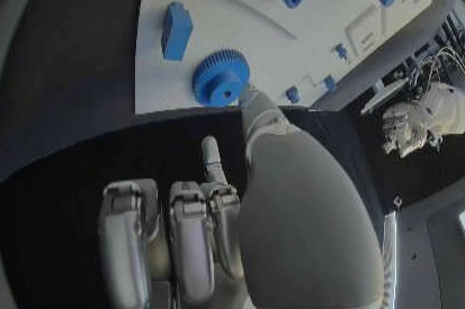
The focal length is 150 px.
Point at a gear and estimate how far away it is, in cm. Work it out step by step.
Position in the image: (222, 79)
Opposite edges: (220, 51), (220, 106)
Apparent size = 106 - 51 = 55 px
Physical size ≈ 4.6 cm
Depth = focal length · physical size / apparent size = 150 · 4.6 / 55 = 12.5 cm
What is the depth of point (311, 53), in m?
0.18
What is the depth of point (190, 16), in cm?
7.9
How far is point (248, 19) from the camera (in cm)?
10.1
